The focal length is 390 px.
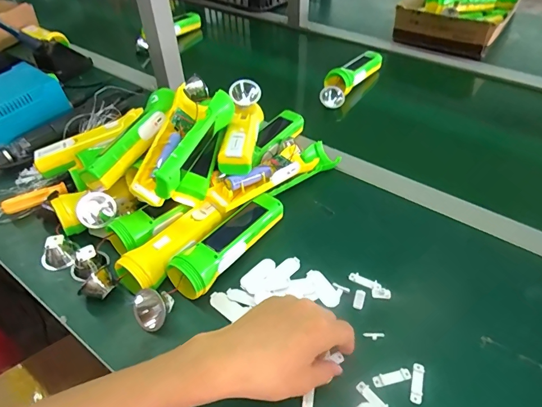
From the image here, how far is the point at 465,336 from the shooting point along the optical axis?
40.4cm

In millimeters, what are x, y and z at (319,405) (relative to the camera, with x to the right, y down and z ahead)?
(45, 186, 362)

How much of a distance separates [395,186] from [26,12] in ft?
3.580

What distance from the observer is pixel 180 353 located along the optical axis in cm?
32.1

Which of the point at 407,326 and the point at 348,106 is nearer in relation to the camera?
the point at 407,326

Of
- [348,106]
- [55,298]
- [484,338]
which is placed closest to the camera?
[484,338]

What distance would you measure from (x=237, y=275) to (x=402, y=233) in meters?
0.216

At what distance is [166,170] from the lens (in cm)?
42.5

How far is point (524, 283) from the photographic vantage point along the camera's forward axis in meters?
0.442

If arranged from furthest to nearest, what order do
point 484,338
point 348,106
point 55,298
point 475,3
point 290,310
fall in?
1. point 475,3
2. point 348,106
3. point 55,298
4. point 484,338
5. point 290,310

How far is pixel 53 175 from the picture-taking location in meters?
0.567

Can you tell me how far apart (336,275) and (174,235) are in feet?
0.640

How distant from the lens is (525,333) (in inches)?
15.85

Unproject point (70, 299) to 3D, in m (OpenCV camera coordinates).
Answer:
(-0.228, 0.109, 0.447)

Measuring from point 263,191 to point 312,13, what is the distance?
110.5 centimetres

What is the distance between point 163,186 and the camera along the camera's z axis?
0.433 meters

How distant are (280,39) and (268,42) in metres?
0.042

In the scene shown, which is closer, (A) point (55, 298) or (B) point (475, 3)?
(A) point (55, 298)

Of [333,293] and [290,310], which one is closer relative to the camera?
[290,310]

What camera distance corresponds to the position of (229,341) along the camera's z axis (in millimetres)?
313

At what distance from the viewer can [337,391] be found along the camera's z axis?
0.368 metres

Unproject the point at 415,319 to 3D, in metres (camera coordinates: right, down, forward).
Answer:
(0.155, 0.123, 0.418)

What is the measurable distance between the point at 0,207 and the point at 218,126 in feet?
1.073
